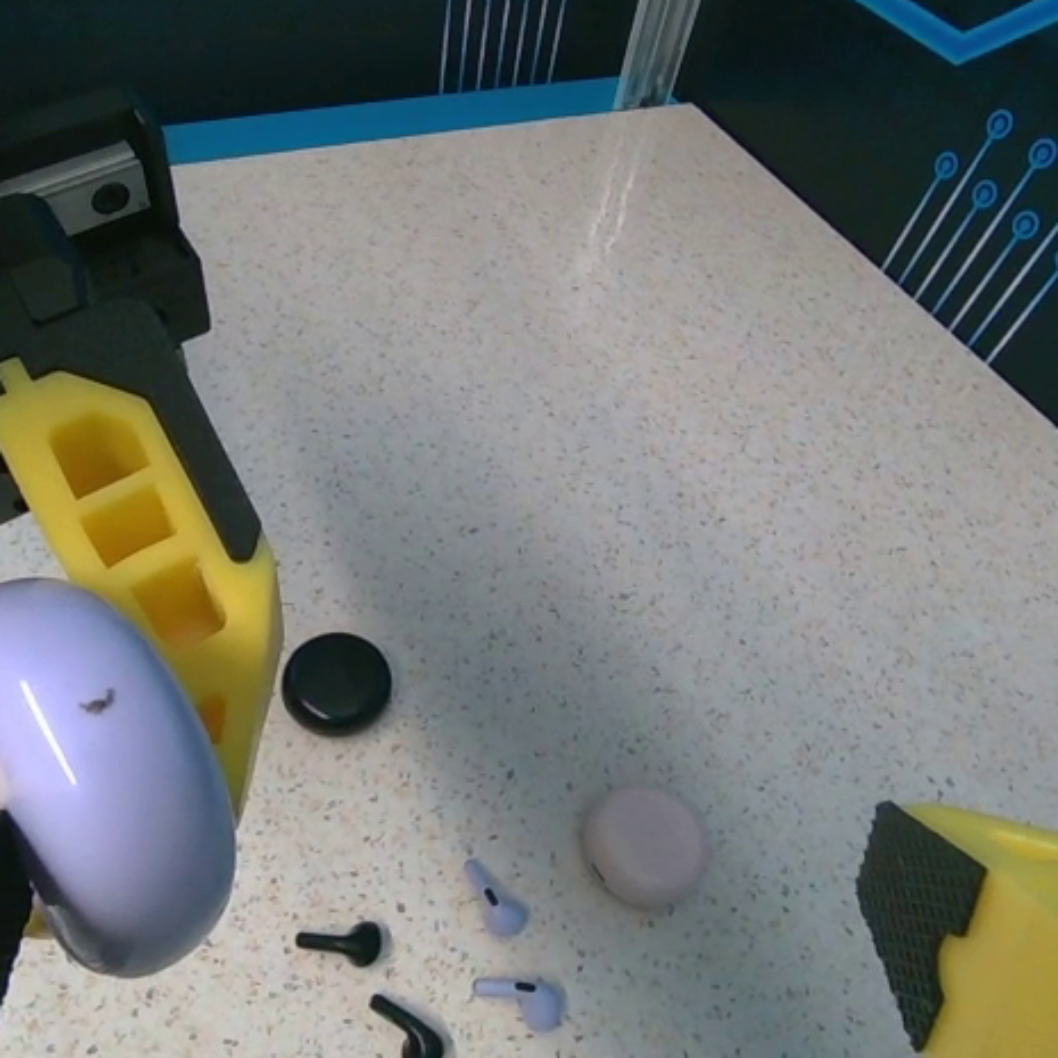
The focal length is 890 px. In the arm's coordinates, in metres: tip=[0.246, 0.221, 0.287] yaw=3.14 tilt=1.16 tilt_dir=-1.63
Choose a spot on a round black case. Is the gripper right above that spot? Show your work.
Round black case: at (335, 683)
Going straight down, the gripper lands: below the image
Error right in the image ≈ -0.016 m
Error up in the image ≈ 0.164 m
Image right, in the arm's axes = (cos(yaw), sin(yaw)) = (cos(3.14), sin(3.14)) = (-1.000, 0.002)
Image up, in the arm's axes = (-sin(yaw), cos(yaw)) = (-0.002, -1.000)
Move = error right · image right + error up · image up = -0.016 · (-1.000, 0.002) + 0.164 · (-0.002, -1.000) = (0.016, -0.164) m
Goal = tip + move = (0.246, 0.221) + (0.016, -0.164) = (0.262, 0.057) m
Distance to move = √(0.016² + (-0.164)²) = 0.165 m
Lined up (within 0.02 m)? 0.165 ≥ 0.02, so no
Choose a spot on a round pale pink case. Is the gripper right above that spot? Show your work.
Round pale pink case: at (647, 840)
Going straight down, the gripper lands: below the image
Error right in the image ≈ 0.114 m
Error up in the image ≈ 0.099 m
Image right, in the arm's axes = (cos(yaw), sin(yaw)) = (cos(3.14), sin(3.14)) = (-1.000, 0.002)
Image up, in the arm's axes = (-sin(yaw), cos(yaw)) = (-0.002, -1.000)
Move = error right · image right + error up · image up = 0.114 · (-1.000, 0.002) + 0.099 · (-0.002, -1.000) = (-0.114, -0.099) m
Goal = tip + move = (0.246, 0.221) + (-0.114, -0.099) = (0.132, 0.122) m
Distance to move = √((-0.114)² + (-0.099)²) = 0.151 m
Lined up (within 0.02 m)? 0.151 ≥ 0.02, so no
